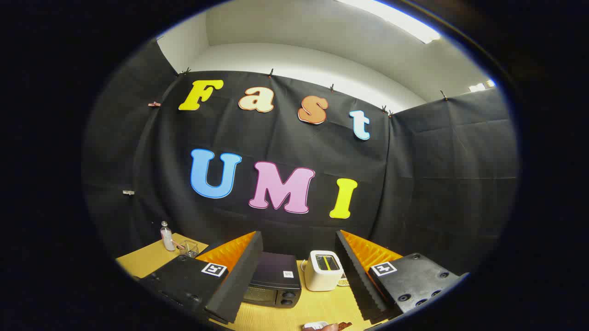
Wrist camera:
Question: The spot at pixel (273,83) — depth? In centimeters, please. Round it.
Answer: It's roughly 89 cm from the lens.

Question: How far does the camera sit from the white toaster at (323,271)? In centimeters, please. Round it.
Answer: That's 43 cm.

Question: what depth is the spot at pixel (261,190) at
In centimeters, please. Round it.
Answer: Close to 81 cm.

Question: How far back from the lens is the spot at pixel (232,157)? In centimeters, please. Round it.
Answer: Approximately 79 cm.

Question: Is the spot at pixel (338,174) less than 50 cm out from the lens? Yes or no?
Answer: No

